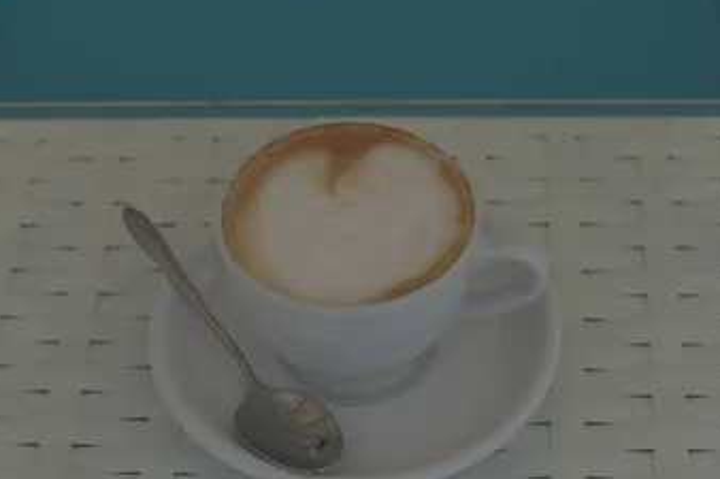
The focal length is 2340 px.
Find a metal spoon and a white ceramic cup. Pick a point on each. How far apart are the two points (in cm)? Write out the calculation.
Metal spoon: pixel (260, 405), depth ≈ 86.3 cm
White ceramic cup: pixel (386, 324), depth ≈ 82.9 cm
Gap in the image plane ≈ 5.5 cm
Depth gap = 86.3 - 82.9 = 3.4 cm
Total distance = sqrt(gap in the image plane^2 + depth gap^2) = sqrt(5.5^2 + 3.4^2) = 6.5 cm
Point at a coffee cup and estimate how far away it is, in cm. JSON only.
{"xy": [361, 254], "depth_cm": 84.8}
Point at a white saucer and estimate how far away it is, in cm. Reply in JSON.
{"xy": [380, 431], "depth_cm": 87.1}
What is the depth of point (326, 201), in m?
0.869
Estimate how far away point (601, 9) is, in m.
1.243
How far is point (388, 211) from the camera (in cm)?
86.0
